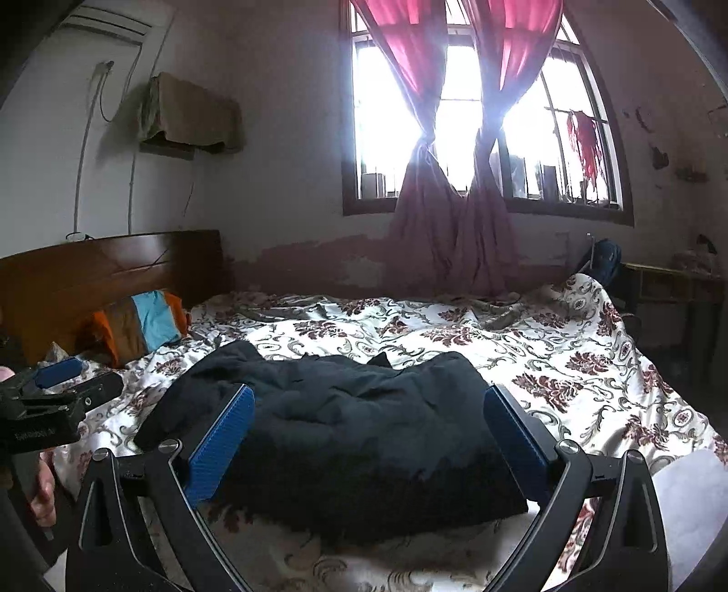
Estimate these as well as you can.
- pixel (432, 210) depth estimate: 1.33 m.
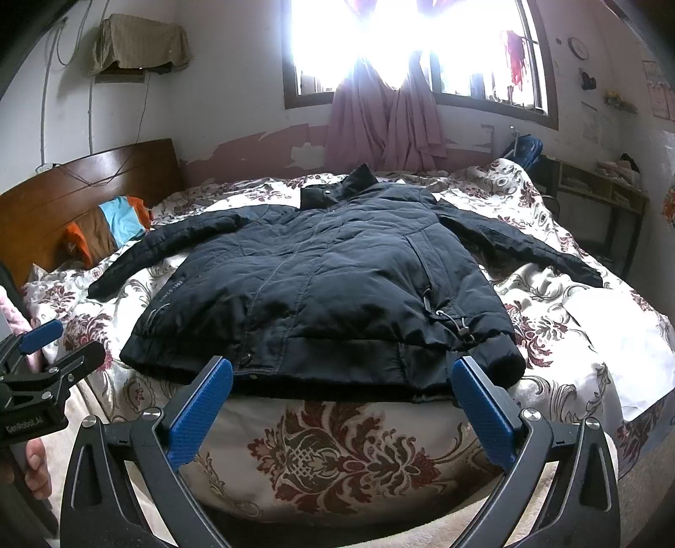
- pixel (340, 85) depth estimate: 1.19 m.
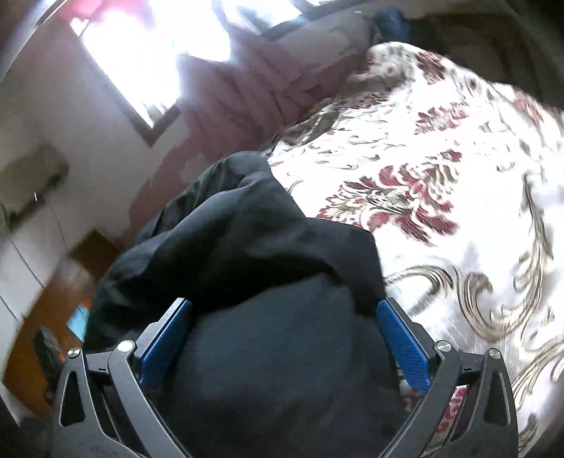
- pixel (436, 309) depth estimate: 0.09 m.
